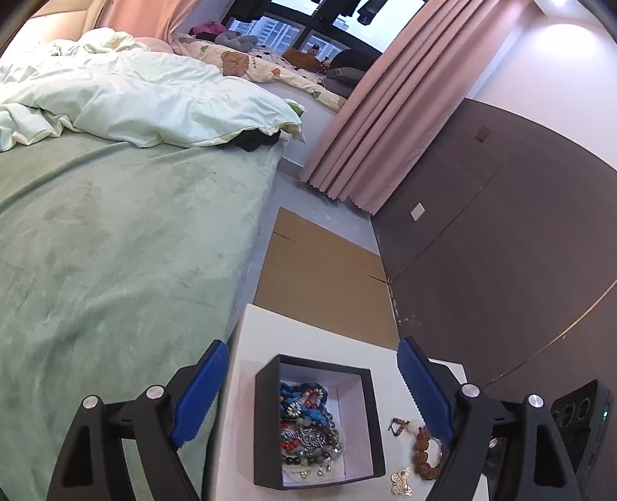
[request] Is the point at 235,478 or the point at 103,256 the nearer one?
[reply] The point at 235,478
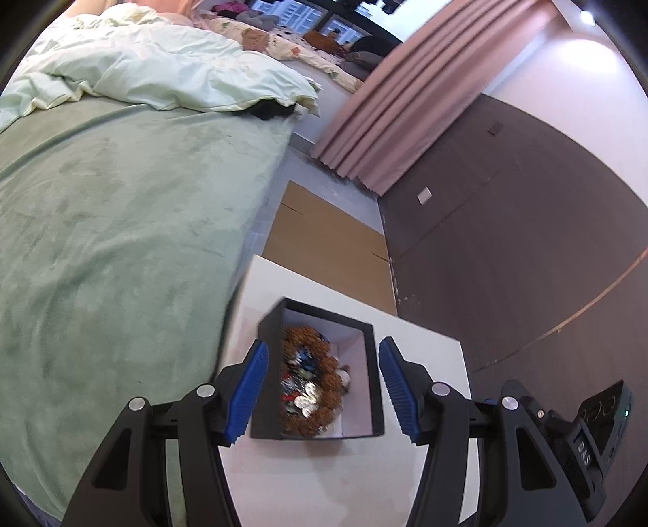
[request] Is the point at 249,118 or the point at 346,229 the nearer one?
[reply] The point at 249,118
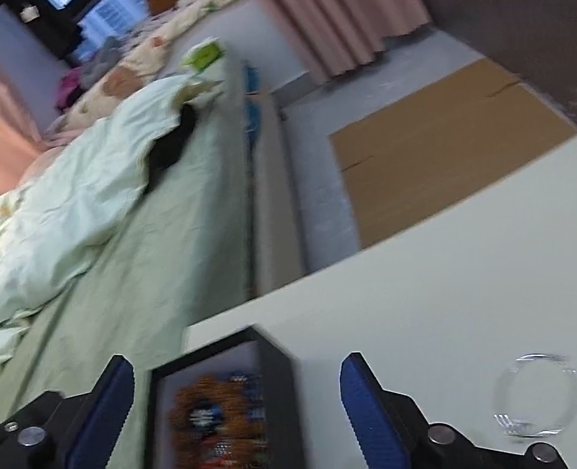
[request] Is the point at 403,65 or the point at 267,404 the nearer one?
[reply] The point at 267,404
